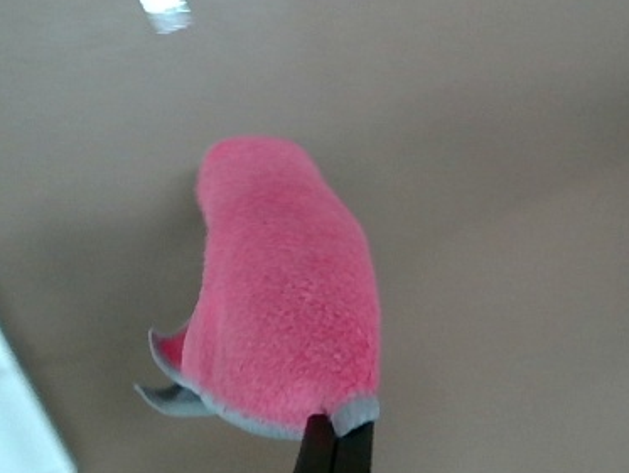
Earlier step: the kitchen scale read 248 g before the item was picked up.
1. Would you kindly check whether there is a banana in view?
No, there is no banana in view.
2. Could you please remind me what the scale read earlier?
It read 248 g.
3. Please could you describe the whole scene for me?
A soft, fuzzy pink item with grey edging is at the dark tips of a gripper, against a plain greyish-brown surface. A pale, bright shape shows at the lower left, and a small shiny patch is near the top. The picture is slightly blurry.
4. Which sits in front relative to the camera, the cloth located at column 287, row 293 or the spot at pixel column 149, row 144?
cloth located at column 287, row 293
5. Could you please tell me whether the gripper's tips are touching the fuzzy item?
Yes, the dark tips appear to be touching its lower edge.
